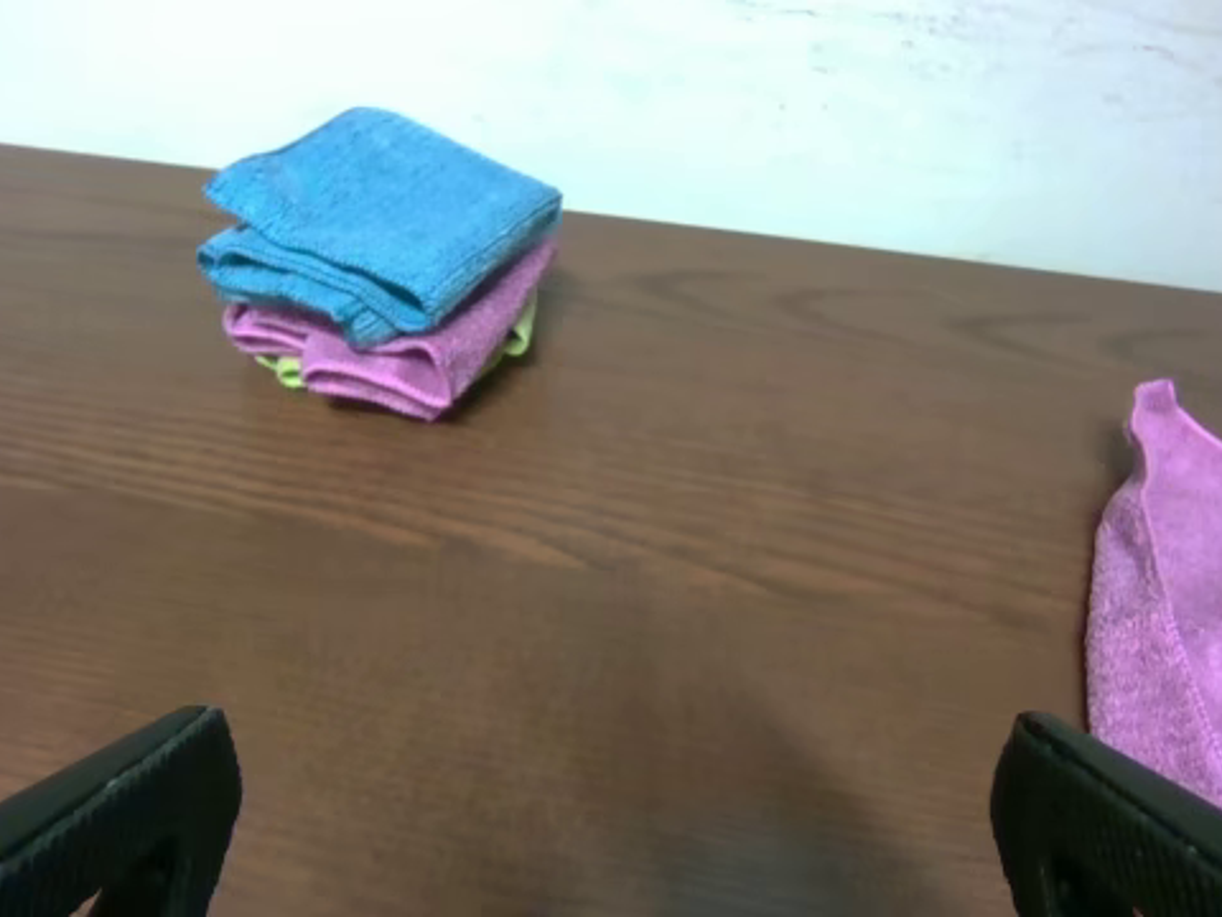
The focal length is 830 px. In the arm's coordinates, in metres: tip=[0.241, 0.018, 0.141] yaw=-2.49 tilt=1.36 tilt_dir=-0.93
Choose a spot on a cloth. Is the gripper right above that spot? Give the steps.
Cloth: at (385, 215)
Going straight down, the gripper lands: below the image
Offset right in the image ≈ -0.099 m
Offset up in the image ≈ 0.312 m
Image right, in the arm's axes = (cos(yaw), sin(yaw)) = (cos(-2.49), sin(-2.49)) = (-0.795, -0.606)
Image up, in the arm's axes = (-sin(yaw), cos(yaw)) = (0.606, -0.795)
Move = offset right × image right + offset up × image up = -0.099 × (-0.795, -0.606) + 0.312 × (0.606, -0.795) = (0.268, -0.188) m
Target = tip + move = (0.241, 0.018) + (0.268, -0.188) = (0.509, -0.170) m
Distance to move = √(0.268² + (-0.188)²) = 0.327 m
Lined up (within 0.02 m)? 0.327 ≥ 0.02, so no
